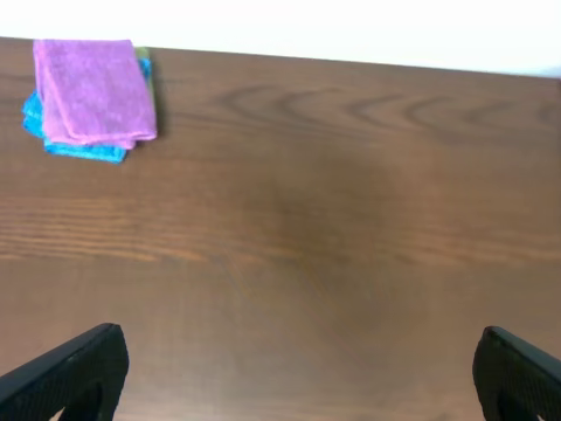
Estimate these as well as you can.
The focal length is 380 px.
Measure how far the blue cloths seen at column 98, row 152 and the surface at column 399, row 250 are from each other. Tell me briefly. Straight line: 41.4 cm.
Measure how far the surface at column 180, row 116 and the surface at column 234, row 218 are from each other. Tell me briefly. Straight line: 17.9 cm.
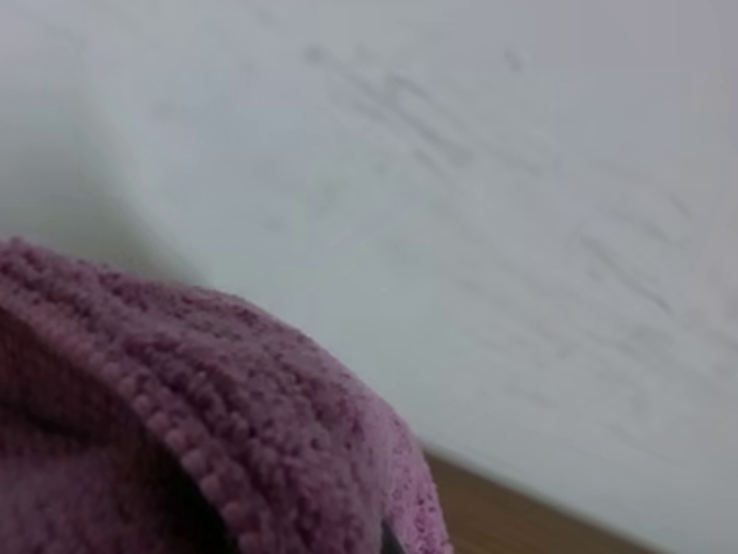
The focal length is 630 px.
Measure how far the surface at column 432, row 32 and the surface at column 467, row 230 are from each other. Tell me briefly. Straight line: 9.6 cm.
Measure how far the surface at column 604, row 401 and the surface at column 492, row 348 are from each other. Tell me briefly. Straight line: 8.5 cm.
